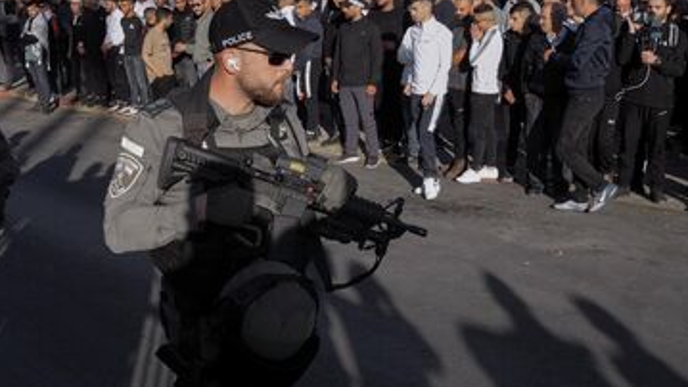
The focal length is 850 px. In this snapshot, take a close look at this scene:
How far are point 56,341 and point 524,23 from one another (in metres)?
5.89

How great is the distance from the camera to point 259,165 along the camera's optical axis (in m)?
2.77

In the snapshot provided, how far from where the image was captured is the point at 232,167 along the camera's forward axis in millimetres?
2682

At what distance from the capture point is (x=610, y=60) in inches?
308

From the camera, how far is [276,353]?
2628mm

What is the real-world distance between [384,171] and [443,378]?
16.5ft

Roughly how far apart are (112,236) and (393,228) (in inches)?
39.2

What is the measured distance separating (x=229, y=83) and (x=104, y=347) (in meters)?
2.74

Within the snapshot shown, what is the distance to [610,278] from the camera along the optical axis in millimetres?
6291

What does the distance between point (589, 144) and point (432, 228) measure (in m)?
2.23

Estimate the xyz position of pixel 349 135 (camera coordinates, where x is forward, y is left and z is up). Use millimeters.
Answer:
(9866, -61, 674)

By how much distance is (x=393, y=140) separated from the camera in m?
10.8

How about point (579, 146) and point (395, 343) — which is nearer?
point (395, 343)

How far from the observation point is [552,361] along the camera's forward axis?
4951 mm

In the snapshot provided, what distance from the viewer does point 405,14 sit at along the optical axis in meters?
10.7

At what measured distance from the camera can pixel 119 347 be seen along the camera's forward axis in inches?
200

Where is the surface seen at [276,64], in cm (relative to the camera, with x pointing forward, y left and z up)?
(284, 22, 43)

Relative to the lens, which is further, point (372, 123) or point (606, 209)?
point (372, 123)

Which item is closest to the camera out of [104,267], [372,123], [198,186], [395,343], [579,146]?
[198,186]

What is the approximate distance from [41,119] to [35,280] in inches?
302

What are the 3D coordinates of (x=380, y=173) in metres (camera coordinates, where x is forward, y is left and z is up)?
(9.53, -0.40, 0.22)

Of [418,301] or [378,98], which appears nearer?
[418,301]

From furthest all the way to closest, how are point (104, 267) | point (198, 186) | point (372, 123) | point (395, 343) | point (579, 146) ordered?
1. point (372, 123)
2. point (579, 146)
3. point (104, 267)
4. point (395, 343)
5. point (198, 186)
